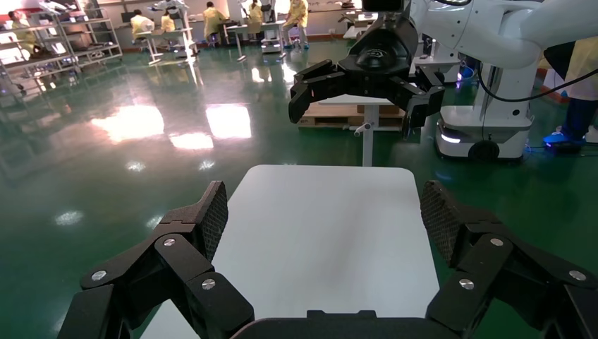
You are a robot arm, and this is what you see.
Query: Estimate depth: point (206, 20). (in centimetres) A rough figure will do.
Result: ~539 cm
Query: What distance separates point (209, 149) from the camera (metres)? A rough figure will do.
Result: ~2.76 m
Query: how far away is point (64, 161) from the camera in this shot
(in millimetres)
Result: ~2646 mm
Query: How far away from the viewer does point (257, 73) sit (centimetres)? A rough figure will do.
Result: ~460 cm
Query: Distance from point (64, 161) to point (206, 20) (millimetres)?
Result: ~3789 mm
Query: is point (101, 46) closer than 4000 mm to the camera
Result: No
